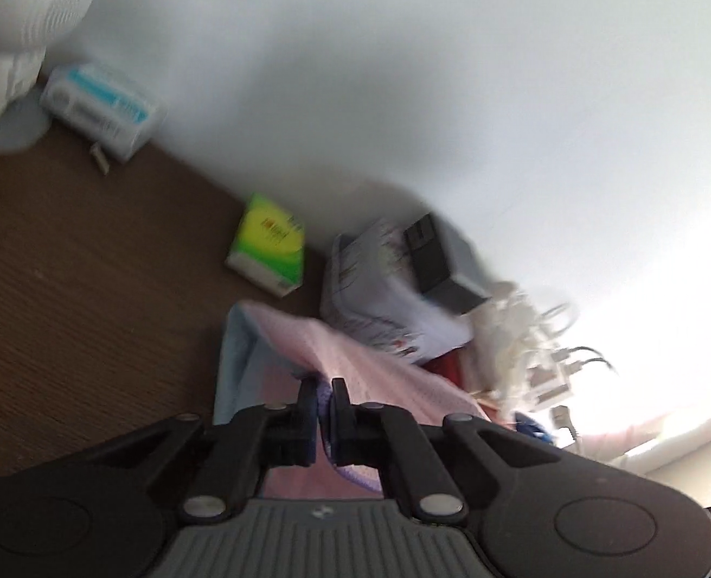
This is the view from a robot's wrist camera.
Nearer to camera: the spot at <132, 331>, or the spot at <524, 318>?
the spot at <132, 331>
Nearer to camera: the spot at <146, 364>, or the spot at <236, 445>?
the spot at <236, 445>
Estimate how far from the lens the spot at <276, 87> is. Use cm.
27.6 centimeters
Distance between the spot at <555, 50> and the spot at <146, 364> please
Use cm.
38.7 centimeters
